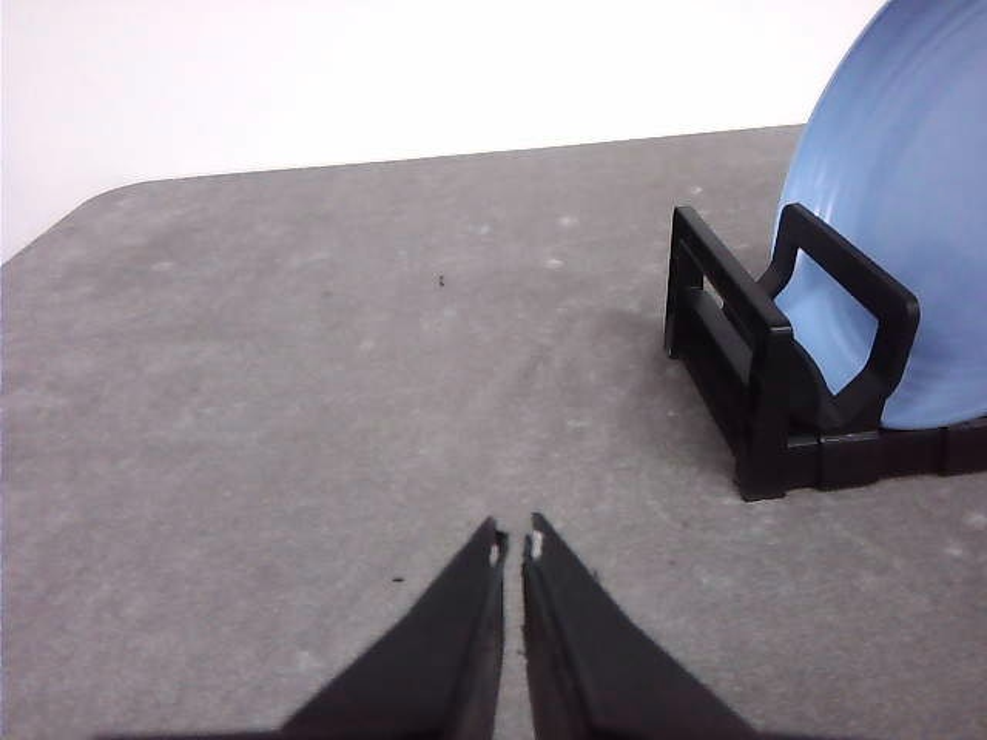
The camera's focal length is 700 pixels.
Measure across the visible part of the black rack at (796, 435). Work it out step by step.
Actual size ~ 12.6 cm
Opposite edges: (802, 207), (839, 486)
Size in the image = sqrt((839 - 802)**2 + (486 - 207)**2) = 281 px
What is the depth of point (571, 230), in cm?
51.4
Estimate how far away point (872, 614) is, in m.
0.232
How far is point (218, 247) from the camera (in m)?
0.539
